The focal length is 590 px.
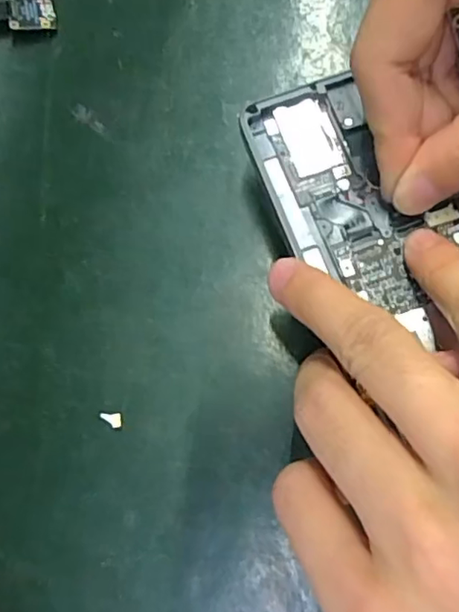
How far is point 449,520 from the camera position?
0.114 metres

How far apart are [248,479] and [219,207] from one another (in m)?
0.104

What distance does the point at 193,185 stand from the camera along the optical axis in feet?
0.770

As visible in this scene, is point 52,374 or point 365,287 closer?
point 365,287

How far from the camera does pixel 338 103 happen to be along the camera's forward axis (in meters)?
0.212

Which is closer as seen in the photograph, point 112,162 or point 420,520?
point 420,520

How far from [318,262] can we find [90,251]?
0.091 metres

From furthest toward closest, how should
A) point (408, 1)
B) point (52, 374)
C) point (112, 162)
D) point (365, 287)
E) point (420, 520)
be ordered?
1. point (112, 162)
2. point (52, 374)
3. point (365, 287)
4. point (408, 1)
5. point (420, 520)

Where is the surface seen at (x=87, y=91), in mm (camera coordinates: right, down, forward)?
(-59, -90, 251)

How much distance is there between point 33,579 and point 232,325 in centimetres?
10.9

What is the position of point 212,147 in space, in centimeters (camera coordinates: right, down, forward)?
(-0.6, -6.4, 23.9)

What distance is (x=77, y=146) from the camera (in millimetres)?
246

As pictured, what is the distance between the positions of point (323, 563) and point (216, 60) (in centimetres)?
20.2

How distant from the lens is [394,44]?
16.3cm

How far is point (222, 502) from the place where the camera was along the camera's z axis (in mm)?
202

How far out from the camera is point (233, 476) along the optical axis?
205 mm

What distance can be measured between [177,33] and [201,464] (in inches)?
7.12

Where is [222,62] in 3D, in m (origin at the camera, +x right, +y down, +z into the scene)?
(-0.002, -0.103, 0.249)

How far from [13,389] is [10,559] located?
5.8 cm

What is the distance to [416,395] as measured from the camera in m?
0.131

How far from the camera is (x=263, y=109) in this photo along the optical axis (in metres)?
0.211

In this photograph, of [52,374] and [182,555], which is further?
[52,374]

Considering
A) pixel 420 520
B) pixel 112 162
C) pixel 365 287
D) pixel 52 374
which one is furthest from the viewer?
pixel 112 162
